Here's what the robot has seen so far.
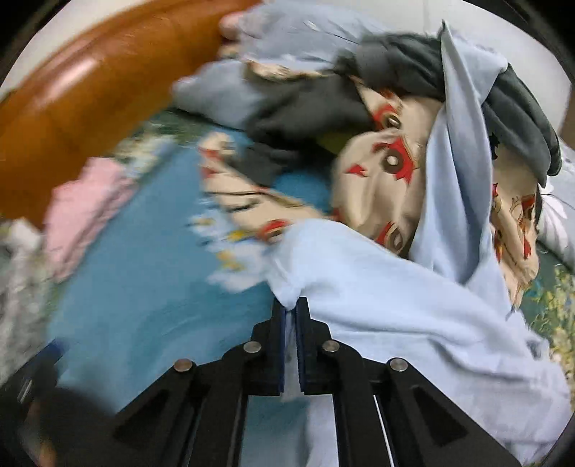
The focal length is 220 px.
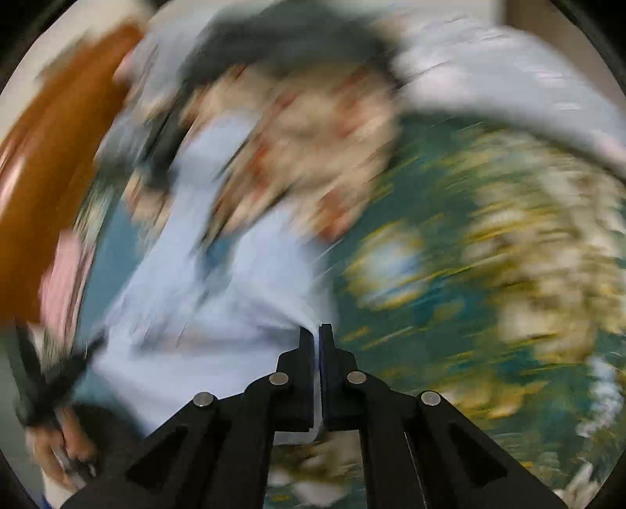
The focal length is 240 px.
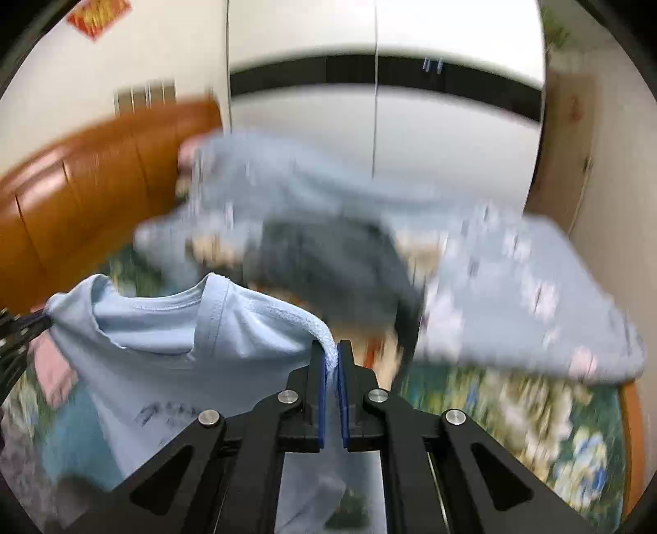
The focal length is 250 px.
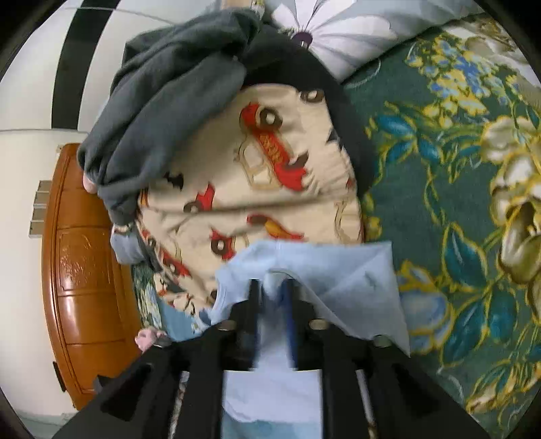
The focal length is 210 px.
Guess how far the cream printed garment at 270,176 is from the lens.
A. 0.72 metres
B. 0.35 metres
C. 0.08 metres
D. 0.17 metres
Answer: D
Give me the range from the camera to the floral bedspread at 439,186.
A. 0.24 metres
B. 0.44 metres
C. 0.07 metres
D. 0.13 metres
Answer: D
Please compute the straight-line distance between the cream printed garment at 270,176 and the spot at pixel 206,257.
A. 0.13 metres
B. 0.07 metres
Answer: A
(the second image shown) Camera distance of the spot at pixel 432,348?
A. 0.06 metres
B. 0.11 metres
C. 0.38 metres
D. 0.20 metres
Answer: D
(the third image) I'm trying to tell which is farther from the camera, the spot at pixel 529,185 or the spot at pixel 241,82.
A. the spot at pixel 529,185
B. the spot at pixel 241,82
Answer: B
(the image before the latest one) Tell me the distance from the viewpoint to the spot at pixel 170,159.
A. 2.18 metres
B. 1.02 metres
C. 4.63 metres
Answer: B
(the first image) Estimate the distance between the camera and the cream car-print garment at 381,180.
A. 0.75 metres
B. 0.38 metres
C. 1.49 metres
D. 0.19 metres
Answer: D
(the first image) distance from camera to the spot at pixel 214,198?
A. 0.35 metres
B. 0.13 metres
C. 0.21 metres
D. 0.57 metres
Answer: A
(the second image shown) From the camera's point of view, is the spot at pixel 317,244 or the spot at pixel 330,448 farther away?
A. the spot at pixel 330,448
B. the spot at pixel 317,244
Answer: B
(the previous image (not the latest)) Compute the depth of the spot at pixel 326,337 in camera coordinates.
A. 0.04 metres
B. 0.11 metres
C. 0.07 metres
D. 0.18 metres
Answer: B
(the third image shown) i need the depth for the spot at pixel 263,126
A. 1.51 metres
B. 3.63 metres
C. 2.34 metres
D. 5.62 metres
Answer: A
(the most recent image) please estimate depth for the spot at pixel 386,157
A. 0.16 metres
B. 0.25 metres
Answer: A
